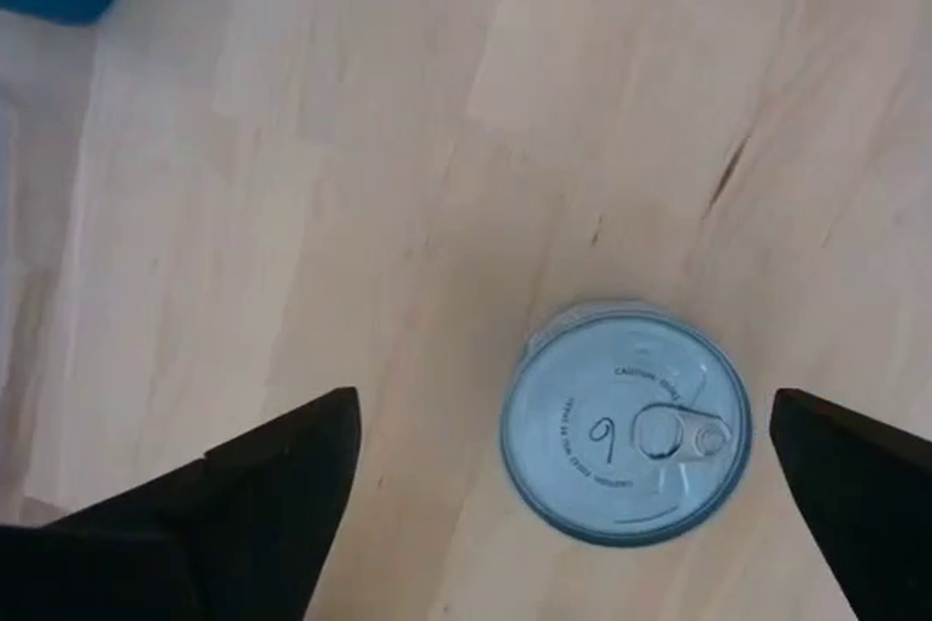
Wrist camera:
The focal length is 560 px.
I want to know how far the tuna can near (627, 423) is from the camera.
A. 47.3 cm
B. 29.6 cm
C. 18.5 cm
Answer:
C.
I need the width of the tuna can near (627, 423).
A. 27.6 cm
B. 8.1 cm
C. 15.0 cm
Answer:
B.
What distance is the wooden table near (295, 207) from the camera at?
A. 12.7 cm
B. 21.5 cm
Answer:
B.
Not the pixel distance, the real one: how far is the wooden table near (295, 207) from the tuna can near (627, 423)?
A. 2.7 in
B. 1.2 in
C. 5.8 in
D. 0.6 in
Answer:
C.
